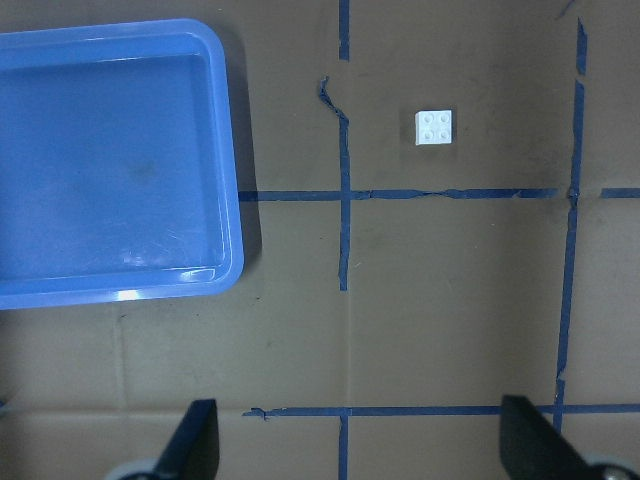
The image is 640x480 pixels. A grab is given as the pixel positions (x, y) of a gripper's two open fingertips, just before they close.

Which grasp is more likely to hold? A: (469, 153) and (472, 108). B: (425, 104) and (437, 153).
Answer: B

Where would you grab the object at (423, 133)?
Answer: [[404, 129], [458, 127]]

